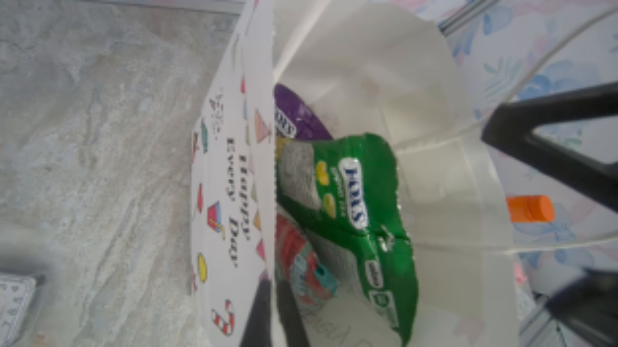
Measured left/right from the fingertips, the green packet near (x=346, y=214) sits 1.8 in right.
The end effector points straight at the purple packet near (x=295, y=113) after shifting 0.8 in right and 0.5 in up.
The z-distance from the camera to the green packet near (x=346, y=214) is 6.0 in.
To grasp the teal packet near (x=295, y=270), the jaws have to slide right.
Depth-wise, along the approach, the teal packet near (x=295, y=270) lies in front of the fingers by 1.9 in.
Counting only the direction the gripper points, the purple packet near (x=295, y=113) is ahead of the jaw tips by 7.1 in.
